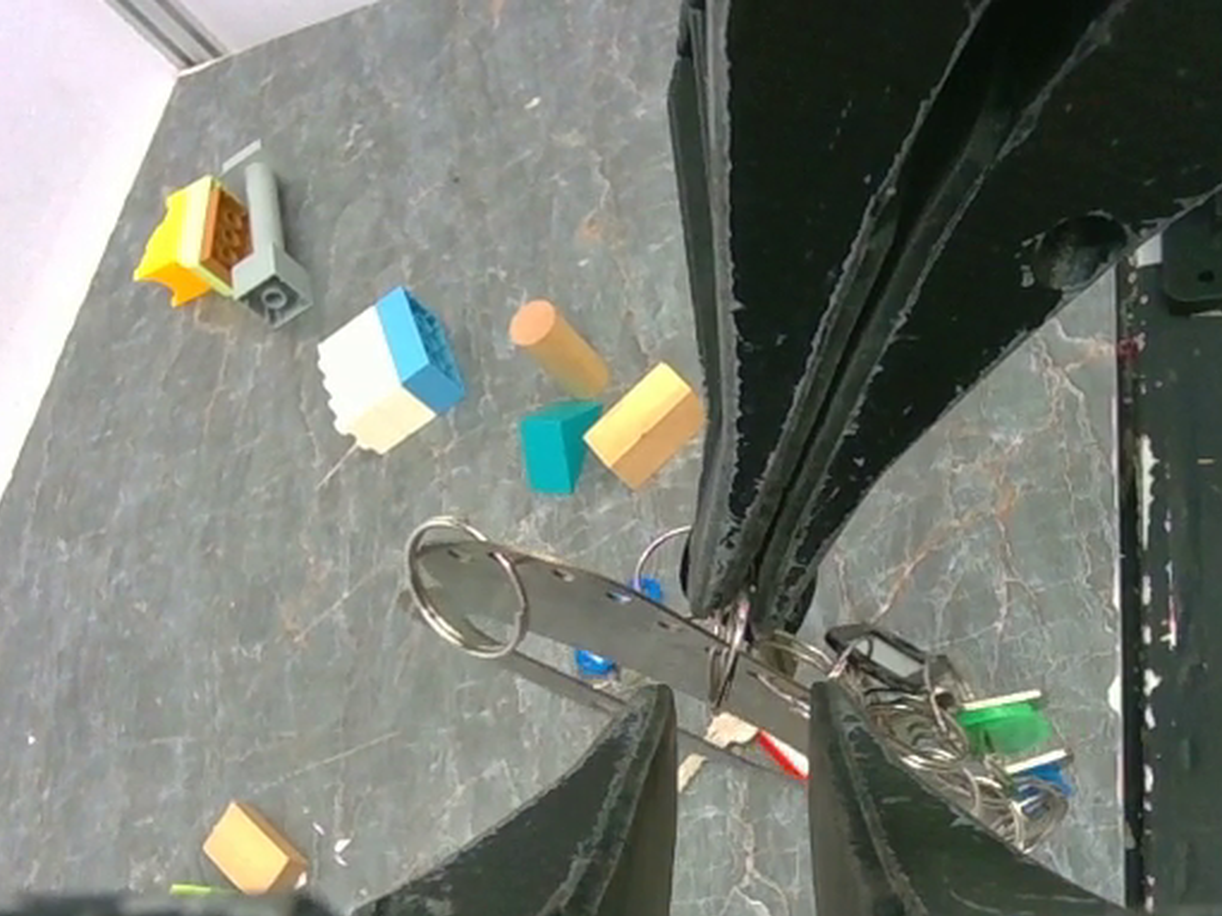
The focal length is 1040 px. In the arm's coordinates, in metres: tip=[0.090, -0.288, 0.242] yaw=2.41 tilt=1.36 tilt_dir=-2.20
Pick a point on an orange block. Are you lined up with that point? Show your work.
Orange block: pixel (247, 847)
Spot straight below the gripper: (1029, 912)
Error right in the image ≈ -0.339 m
Error up in the image ≈ 0.047 m
Image right, in the arm's axes = (cos(yaw), sin(yaw)) = (cos(2.41), sin(2.41)) = (-0.744, 0.668)
Image up, in the arm's axes = (-sin(yaw), cos(yaw)) = (-0.668, -0.744)
Move = error right × image right + error up × image up = -0.339 × (-0.744, 0.668) + 0.047 × (-0.668, -0.744) = (0.221, -0.261) m
New position = tip + move = (0.090, -0.288) + (0.221, -0.261) = (0.311, -0.549) m
Length of the move = √(0.221² + (-0.261)²) = 0.342 m
Lined up (within 0.02 m)? 0.342 ≥ 0.02, so no
